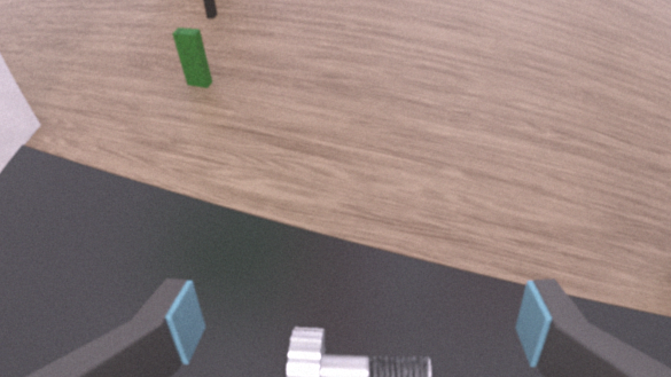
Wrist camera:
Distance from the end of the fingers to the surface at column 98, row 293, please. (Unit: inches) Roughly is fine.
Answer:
7 inches
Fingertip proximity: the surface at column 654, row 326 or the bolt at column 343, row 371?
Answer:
the bolt at column 343, row 371
